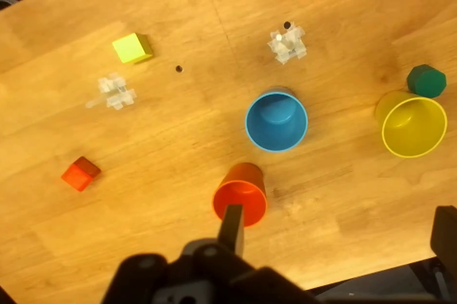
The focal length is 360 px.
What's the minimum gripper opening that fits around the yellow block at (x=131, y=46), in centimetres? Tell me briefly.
The width of the yellow block at (x=131, y=46) is 4.2 cm.
